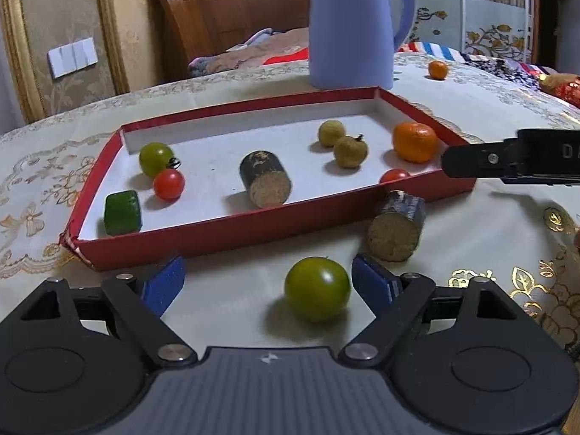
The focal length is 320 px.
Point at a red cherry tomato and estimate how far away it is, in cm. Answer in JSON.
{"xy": [169, 182], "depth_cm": 24.8}
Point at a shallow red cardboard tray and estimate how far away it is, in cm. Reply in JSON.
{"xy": [287, 122], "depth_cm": 36.9}
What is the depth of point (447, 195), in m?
0.23
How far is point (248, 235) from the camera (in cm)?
19.9
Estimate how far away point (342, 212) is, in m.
0.21
